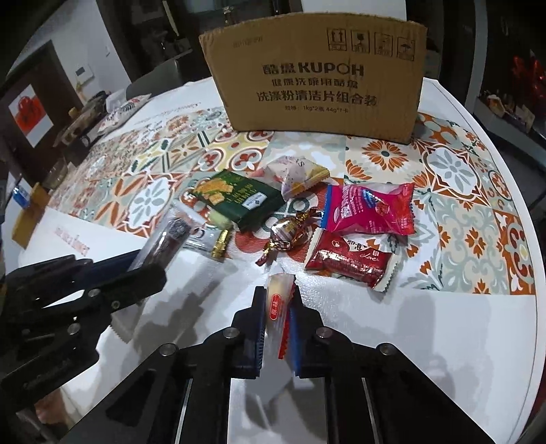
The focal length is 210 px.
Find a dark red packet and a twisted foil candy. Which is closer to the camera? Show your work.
Dark red packet: at (348, 263), depth ≈ 13.0 cm
Twisted foil candy: at (290, 232), depth ≈ 15.1 cm
Compare the depths: 13.0 < 15.1
Answer: dark red packet
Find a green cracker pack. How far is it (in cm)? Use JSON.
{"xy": [239, 202], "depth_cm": 16.9}
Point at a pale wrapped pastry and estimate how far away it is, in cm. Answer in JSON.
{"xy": [300, 174], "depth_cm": 16.7}
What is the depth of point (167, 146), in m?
0.300
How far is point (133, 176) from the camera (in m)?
0.278
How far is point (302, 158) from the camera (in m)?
0.174
